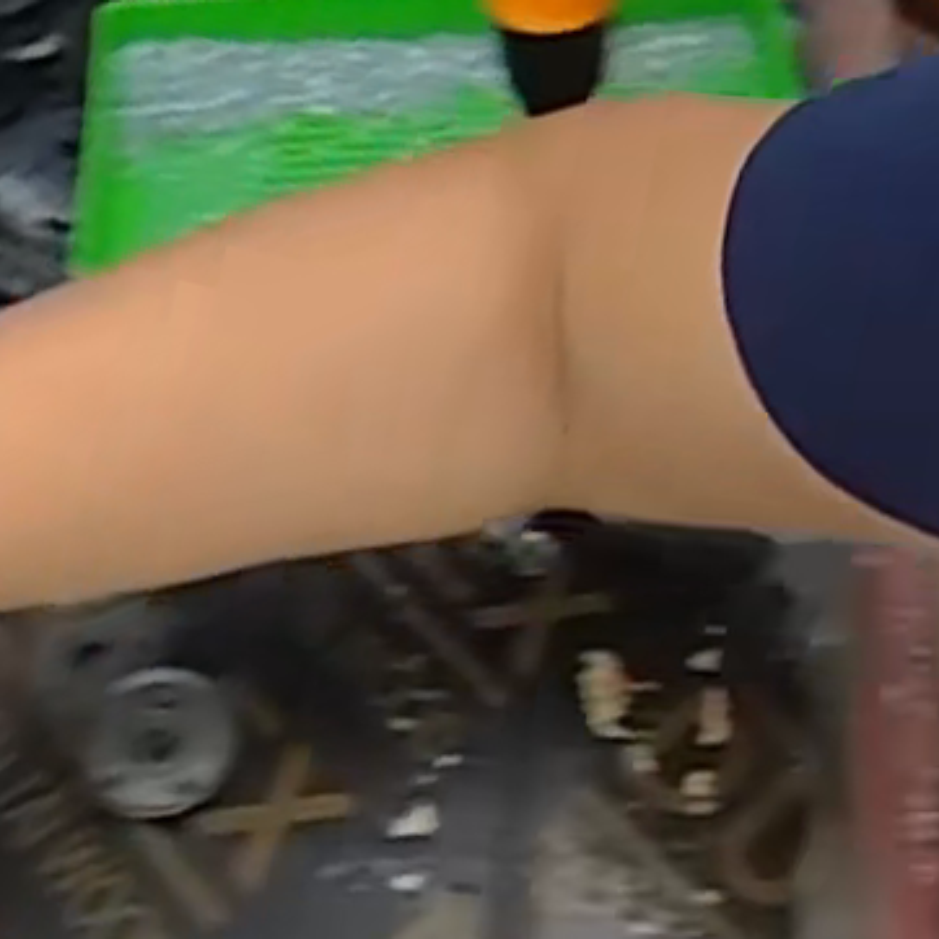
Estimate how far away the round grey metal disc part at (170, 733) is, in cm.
47.0
